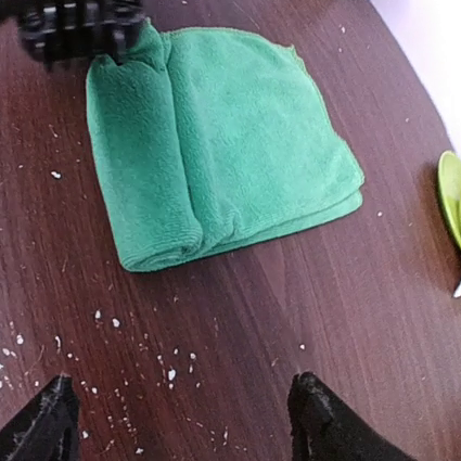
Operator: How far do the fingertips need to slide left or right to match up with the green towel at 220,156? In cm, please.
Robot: About 2.2 cm right, I think.
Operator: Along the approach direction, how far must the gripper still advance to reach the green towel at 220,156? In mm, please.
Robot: 145 mm in the pointing direction.
